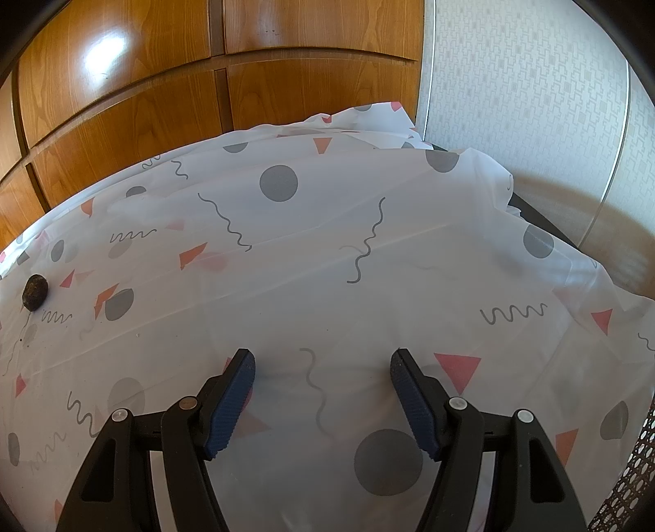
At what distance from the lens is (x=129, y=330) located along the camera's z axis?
0.421 feet

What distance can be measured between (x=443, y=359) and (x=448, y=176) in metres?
0.146

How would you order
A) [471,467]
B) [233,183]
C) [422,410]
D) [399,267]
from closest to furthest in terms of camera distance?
[471,467]
[422,410]
[399,267]
[233,183]

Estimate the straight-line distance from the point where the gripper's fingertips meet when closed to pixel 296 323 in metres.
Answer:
0.023

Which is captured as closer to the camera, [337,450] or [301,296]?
[337,450]

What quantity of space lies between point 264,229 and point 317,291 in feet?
0.253

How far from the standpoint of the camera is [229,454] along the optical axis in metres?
0.087

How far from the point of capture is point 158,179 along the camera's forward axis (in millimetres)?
230

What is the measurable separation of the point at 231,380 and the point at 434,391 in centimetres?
7.6

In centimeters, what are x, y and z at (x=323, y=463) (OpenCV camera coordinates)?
(0.1, 7.5, 8.7)

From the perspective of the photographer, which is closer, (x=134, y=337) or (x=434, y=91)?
(x=134, y=337)

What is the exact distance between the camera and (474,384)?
10.7cm

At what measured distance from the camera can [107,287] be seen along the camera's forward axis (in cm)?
15.4

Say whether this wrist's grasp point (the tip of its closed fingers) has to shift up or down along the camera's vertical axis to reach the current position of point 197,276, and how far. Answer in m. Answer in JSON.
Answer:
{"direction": "up", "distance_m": 0.043}

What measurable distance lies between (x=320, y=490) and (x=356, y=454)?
2.2cm

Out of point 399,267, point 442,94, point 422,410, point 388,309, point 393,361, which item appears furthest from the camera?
point 442,94

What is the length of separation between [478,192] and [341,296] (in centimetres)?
14.9

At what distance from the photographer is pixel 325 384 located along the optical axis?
113 millimetres

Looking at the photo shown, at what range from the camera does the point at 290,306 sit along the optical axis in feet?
0.469

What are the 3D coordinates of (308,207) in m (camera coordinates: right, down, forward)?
(-0.011, -0.062, 0.193)

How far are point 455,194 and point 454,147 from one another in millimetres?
327

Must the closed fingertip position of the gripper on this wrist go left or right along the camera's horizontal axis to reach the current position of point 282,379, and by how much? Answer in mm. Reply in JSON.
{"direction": "left", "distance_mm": 20}

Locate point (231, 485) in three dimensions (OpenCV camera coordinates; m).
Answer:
(-0.038, 0.085, 0.076)

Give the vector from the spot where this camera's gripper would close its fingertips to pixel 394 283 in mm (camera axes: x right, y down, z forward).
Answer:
(44, -38, 24)

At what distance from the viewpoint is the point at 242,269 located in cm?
16.4

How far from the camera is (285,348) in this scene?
12.6cm

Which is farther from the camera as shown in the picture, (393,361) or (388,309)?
(388,309)
